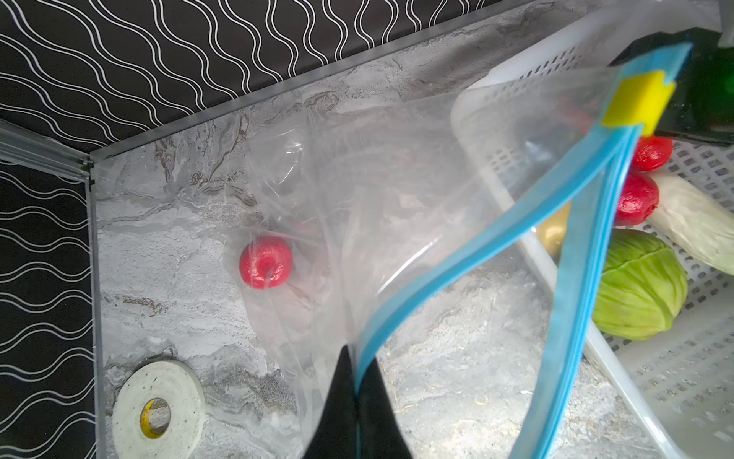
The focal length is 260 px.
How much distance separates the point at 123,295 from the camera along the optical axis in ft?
1.205

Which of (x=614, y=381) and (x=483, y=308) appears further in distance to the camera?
(x=483, y=308)

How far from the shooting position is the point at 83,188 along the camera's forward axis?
44.5 cm

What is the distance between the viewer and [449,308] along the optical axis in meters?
0.319

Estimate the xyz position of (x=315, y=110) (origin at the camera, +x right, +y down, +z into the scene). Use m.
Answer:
(-0.069, -0.150, 0.396)

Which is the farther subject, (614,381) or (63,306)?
(63,306)

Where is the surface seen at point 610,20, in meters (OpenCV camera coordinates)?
(0.261, -0.189, 0.267)

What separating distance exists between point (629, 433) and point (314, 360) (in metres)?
0.351

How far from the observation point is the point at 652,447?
0.881 ft

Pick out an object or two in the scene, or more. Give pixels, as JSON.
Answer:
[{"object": "yellow slider", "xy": [635, 104]}, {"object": "clear zip-top bag", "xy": [397, 167]}, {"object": "zipper", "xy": [456, 262]}]

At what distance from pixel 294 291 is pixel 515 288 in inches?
11.07

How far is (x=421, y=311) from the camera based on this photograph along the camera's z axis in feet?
1.055

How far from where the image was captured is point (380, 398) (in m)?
0.068

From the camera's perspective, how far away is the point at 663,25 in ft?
0.874

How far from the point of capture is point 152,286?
14.39 inches

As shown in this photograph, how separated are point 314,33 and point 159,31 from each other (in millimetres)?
200

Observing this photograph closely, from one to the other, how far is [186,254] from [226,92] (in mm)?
252

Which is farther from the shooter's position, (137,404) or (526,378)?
(137,404)
